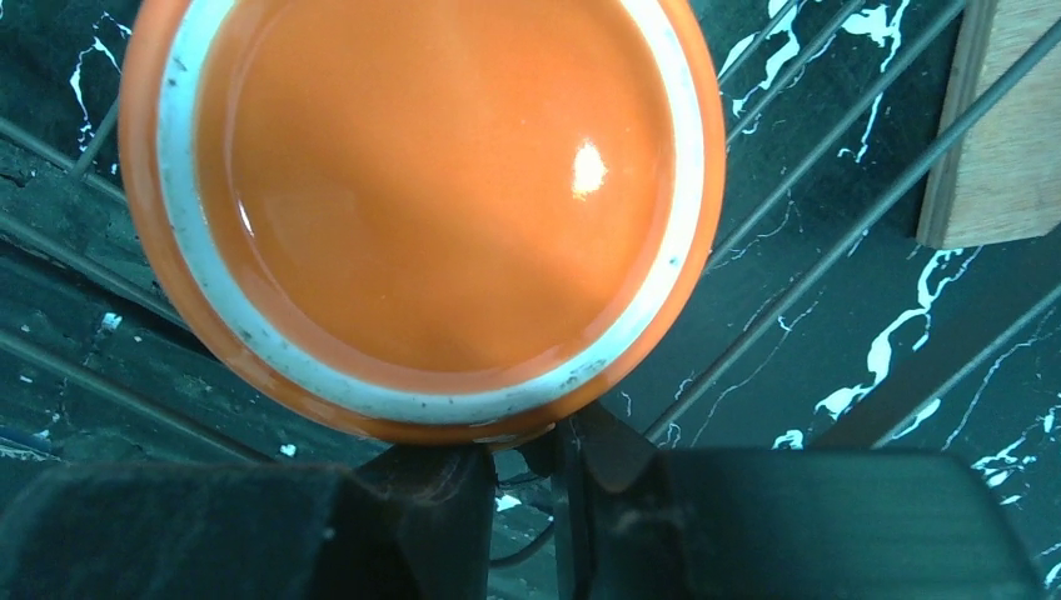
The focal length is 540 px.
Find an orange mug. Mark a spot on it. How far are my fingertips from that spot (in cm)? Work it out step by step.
Where the fingertips would meet: at (524, 375), depth ≈ 14.9 cm
Orange mug: at (426, 171), depth ≈ 9.0 cm
Ahead = object depth − fingertip depth = 9.0 − 14.9 = -5.9 cm
Right of the fingertips ≈ -1.6 cm
Down from the fingertips ≈ -4.1 cm
Total distance = √(ahead² + right² + down²) = √((-5.9)² + (-1.6)² + (-4.1)²) = 7.4 cm
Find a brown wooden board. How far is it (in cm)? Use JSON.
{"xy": [992, 194], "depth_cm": 20.6}
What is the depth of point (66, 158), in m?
0.161
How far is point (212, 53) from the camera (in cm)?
8.0
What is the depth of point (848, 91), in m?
0.195
